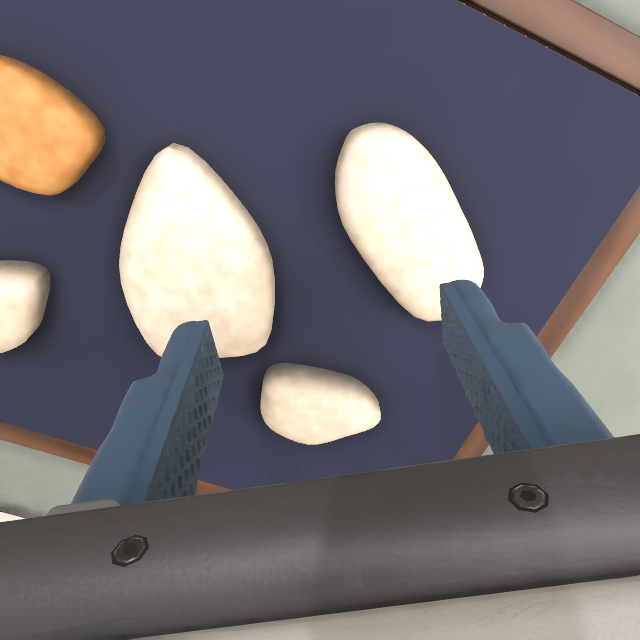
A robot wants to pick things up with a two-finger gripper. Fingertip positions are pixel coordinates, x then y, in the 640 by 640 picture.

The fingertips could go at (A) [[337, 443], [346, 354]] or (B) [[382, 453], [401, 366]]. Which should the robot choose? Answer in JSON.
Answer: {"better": "A", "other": "slips"}

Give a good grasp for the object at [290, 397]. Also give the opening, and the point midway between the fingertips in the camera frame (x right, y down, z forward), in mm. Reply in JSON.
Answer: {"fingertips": [[314, 448], [327, 346]], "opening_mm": 53, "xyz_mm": [0, 34, 237]}

